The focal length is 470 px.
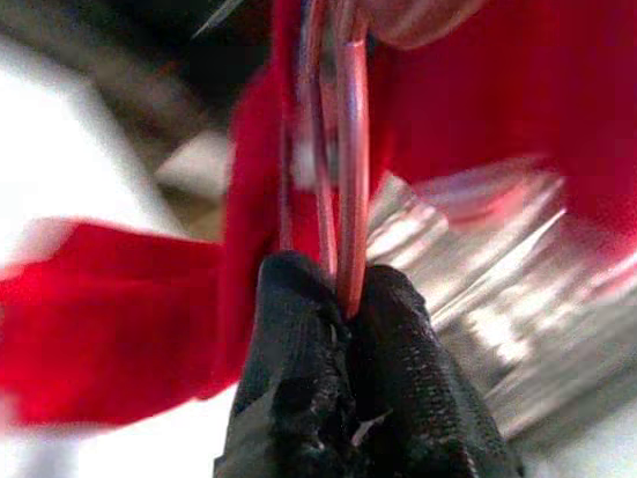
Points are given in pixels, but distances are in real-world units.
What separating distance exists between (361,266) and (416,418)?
0.025 m

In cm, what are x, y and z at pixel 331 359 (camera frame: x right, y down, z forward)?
(0.2, 1.6, 6.4)

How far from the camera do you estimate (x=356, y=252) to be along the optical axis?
74 mm

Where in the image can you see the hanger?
[339,123]

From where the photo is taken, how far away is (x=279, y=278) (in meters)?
0.077

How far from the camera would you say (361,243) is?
75mm

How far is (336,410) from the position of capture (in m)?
0.059

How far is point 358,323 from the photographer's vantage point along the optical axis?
7.4 cm

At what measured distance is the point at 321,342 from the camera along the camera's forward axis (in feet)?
0.213

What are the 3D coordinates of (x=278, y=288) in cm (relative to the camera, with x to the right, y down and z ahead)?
(-0.7, 0.8, 7.5)

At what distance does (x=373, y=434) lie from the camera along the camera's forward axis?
6.2 centimetres

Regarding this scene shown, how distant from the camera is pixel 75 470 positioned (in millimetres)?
311
